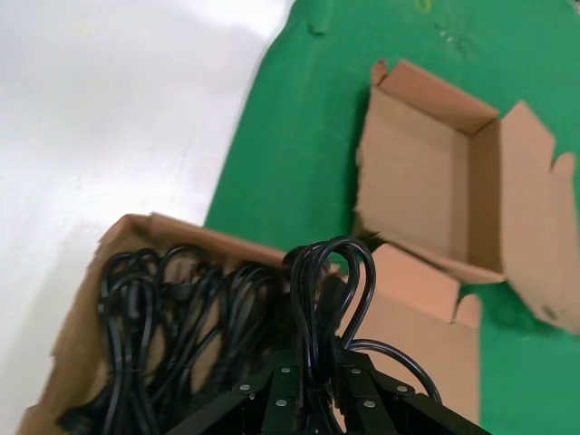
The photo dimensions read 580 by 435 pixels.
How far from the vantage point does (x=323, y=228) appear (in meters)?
0.410

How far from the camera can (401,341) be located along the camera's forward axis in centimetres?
36.8

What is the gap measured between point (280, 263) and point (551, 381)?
16.44 inches

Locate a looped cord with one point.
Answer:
[332, 289]

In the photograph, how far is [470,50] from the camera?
61.9cm

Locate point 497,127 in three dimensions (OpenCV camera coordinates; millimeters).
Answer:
(293, -132, 503)

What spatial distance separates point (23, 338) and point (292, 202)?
0.904 ft

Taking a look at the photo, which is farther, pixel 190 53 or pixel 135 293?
pixel 190 53

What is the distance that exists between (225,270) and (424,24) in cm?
54.2

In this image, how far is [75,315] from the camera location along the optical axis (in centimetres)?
27.0

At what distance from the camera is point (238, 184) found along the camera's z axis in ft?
1.274

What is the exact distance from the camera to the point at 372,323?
35.2cm

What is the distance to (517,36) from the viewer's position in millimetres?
688

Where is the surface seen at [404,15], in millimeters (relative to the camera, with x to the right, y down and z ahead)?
(186, -336, 580)

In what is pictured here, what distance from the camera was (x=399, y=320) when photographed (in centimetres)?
37.4

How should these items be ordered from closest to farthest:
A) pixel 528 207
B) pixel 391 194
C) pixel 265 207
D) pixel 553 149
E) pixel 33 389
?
pixel 33 389
pixel 265 207
pixel 391 194
pixel 528 207
pixel 553 149

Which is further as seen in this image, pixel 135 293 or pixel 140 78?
pixel 140 78

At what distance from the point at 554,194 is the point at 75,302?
2.220ft
